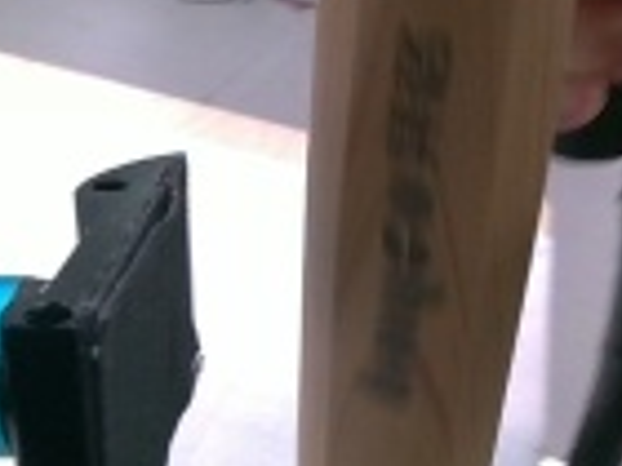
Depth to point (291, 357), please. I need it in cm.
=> 39.3 centimeters
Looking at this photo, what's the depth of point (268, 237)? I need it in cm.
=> 48.0 centimeters
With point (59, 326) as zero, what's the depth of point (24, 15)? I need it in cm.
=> 254.1 centimeters
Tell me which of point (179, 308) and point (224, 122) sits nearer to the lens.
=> Point (179, 308)
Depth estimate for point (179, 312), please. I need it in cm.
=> 9.8 centimeters
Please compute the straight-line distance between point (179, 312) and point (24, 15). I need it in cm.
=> 270.0 centimeters
